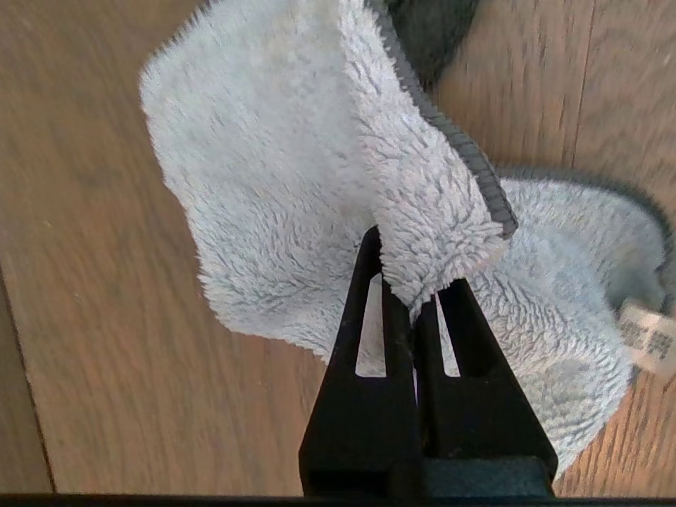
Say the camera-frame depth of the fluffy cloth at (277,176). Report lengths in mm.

Relative to the camera, the fluffy cloth at (277,176) sits at a depth of 162 mm.

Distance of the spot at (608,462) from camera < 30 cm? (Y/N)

Y

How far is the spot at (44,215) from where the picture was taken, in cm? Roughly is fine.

From the viewpoint of this photo, the spot at (44,215) is 21 cm away.

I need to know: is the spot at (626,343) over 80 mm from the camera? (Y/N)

Y

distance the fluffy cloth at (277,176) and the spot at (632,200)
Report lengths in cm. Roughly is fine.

Taking depth into account, the fluffy cloth at (277,176) and the spot at (632,200) are 12 cm apart.

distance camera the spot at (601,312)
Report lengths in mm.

The range from the camera to the spot at (601,312) is 147 mm.

